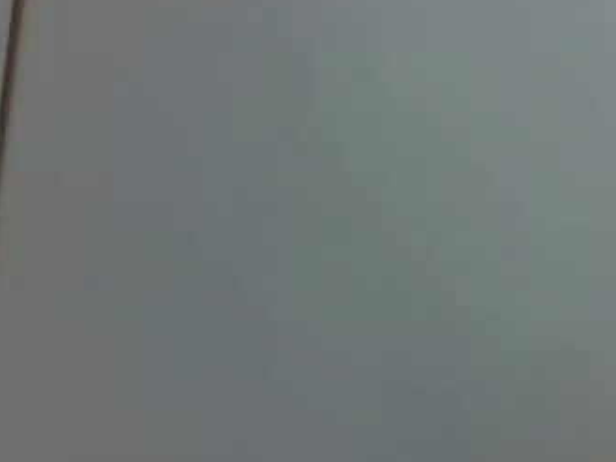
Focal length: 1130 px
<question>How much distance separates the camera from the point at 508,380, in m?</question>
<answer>0.484 metres.</answer>
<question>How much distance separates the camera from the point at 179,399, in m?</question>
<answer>0.405 metres.</answer>
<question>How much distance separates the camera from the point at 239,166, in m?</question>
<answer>0.417 metres.</answer>
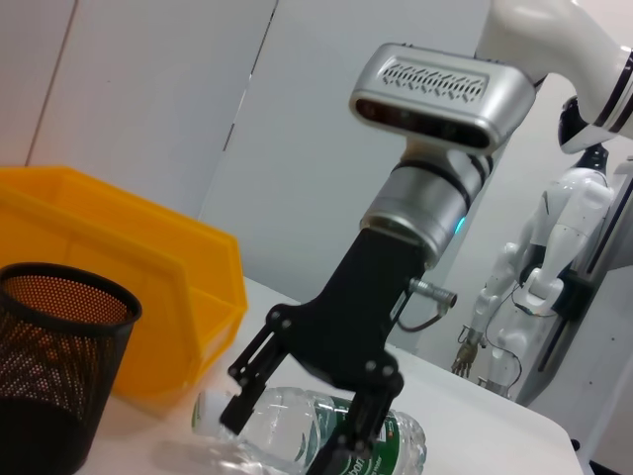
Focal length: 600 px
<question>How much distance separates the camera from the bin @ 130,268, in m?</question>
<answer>0.441 metres.</answer>
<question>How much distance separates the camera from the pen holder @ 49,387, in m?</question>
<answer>0.333 metres.</answer>
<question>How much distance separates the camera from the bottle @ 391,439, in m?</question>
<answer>0.453 metres.</answer>
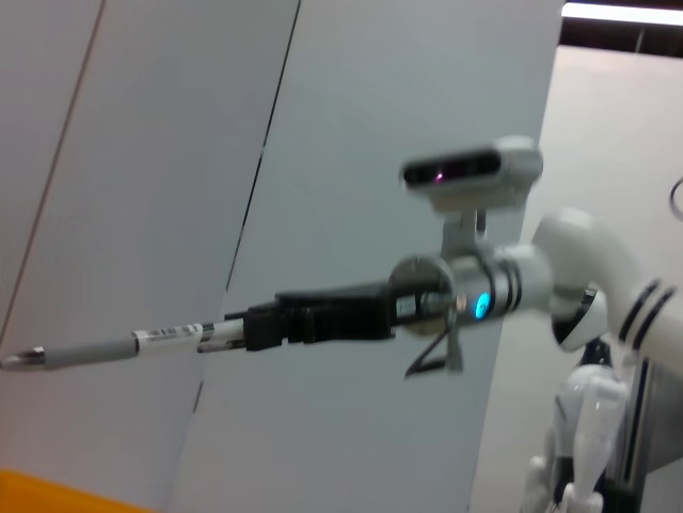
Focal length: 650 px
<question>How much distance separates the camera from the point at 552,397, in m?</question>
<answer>2.513 metres.</answer>
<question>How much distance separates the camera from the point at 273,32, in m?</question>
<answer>0.906 metres.</answer>
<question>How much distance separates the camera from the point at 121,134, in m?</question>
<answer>0.614 metres.</answer>
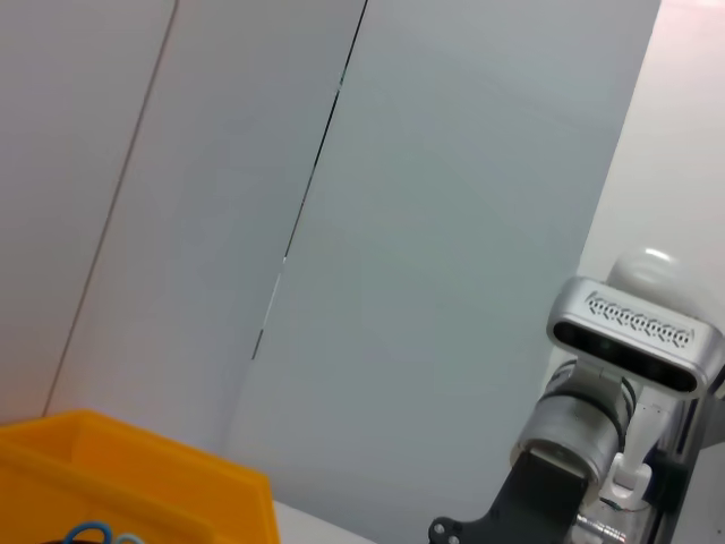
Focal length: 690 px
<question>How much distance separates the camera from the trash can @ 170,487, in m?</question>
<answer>0.606 metres.</answer>
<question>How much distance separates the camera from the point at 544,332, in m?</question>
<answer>0.972 metres.</answer>
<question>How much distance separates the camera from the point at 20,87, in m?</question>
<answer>0.456 metres.</answer>
